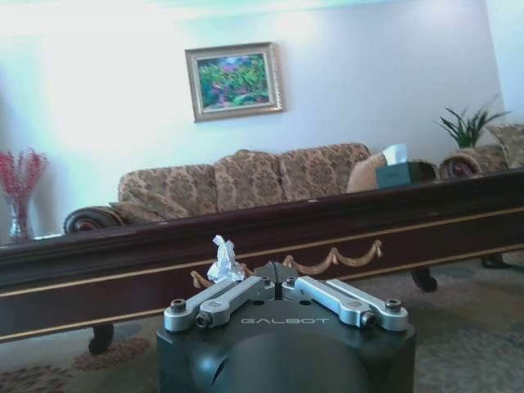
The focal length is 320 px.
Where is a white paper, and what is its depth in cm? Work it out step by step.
Location: (395, 155)
Edges: (385, 156), (406, 152)
Size in pixels = √((406 − 385)² + (156 − 152)²) = 21 px
Actual size ≈ 7.9 cm
Distance from the camera = focal length × actual size ÷ size in pixels = 320 × 7.9 ÷ 21 = 120.4 cm
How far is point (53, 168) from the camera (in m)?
2.726
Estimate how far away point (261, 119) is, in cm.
291.2
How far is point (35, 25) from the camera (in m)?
2.775
